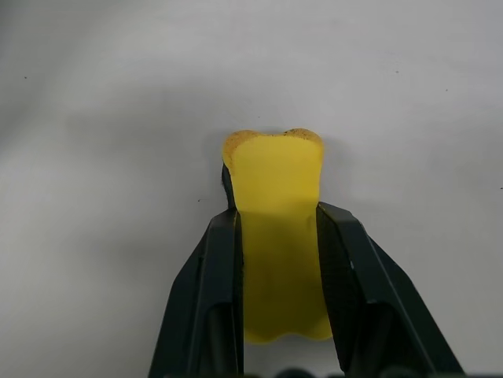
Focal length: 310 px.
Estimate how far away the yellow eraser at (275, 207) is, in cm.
9.5
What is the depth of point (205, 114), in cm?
12.8
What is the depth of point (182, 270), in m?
0.07
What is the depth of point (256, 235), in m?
0.09
